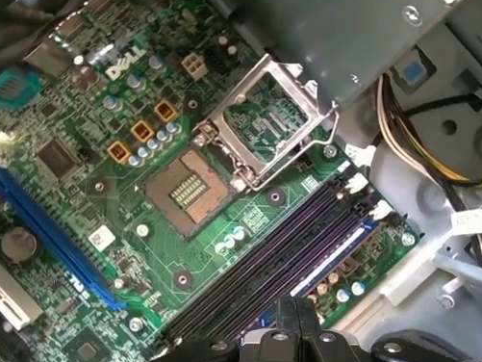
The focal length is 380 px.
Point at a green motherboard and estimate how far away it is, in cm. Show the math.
Position in the image: (100, 149)
Edges: (15, 278), (250, 49)
Span in the image = sqrt((250 - 15)^2 + (278 - 49)^2) = 328 px
True span: about 19.8 cm
Depth = focal length * true span / span in the image = 380 * 19.8 / 328 = 22.9 cm
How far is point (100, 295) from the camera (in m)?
0.213
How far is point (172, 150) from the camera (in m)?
0.229
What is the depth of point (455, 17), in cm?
23.5
